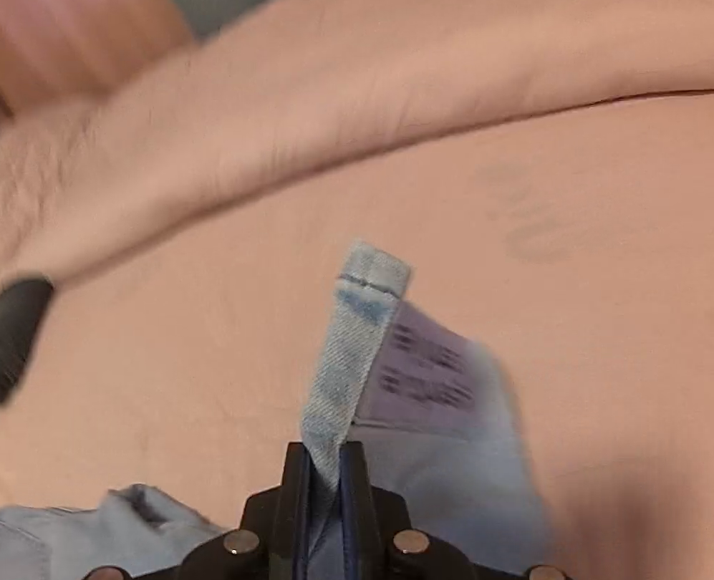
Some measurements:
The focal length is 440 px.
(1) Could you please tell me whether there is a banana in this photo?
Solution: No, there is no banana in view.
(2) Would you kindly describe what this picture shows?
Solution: A black gripper is pinching the edge of a light blue denim item with a purplish printed patch, above a pinkish cloth surface with a thick fold or roll behind it.
(3) What depth would a depth sensor at the camera report for the rolled pink duvet at <470, 57>? Roughly is fine. Write numbers in words.
Solution: Thirty-eight centimetres
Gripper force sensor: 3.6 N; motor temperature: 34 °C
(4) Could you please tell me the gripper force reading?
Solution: It is 3.6 N.
(5) Distance from the spot at <306, 378> to the rolled pink duvet at <470, 57>? Roughly is fine. Write numbers in words.
Solution: Thirty-three centimetres
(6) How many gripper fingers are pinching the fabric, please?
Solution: Two gripper fingers are pinching the fabric.
(7) The spot at <692, 468> vs the spot at <164, 429>: is the first one farther from the camera? True or false?
Solution: False
